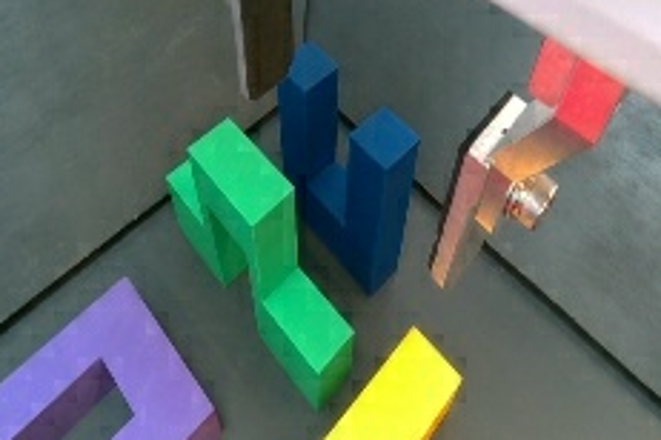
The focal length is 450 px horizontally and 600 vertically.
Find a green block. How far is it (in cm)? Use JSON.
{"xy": [304, 332], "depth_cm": 26.5}
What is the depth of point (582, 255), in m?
0.311
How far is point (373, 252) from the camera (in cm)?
29.7
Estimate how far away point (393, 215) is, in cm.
28.8
